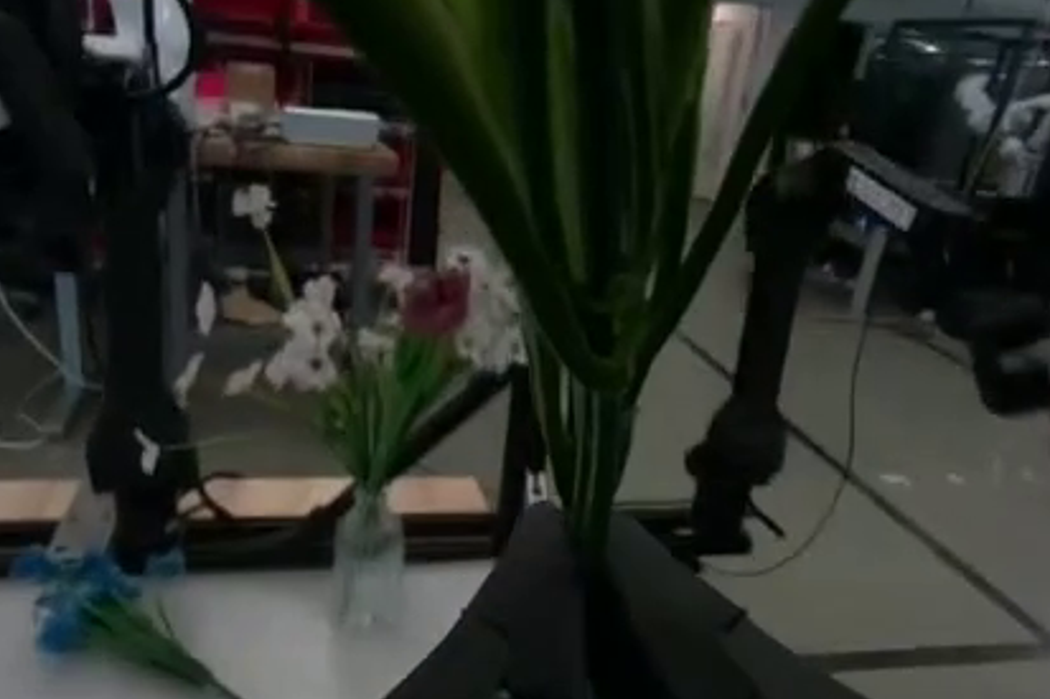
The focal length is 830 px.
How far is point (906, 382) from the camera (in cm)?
427.6
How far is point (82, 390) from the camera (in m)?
3.12
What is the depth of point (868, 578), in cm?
251.2
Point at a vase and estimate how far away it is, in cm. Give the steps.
Position in the image: (369, 540)
Edges: (334, 559), (402, 559)
Size in the image = 402 - 334 = 68 px
Physical size ≈ 6.1 cm
Distance from the camera = focal length · physical size / size in the image = 830 · 6.1 / 68 = 74.5 cm
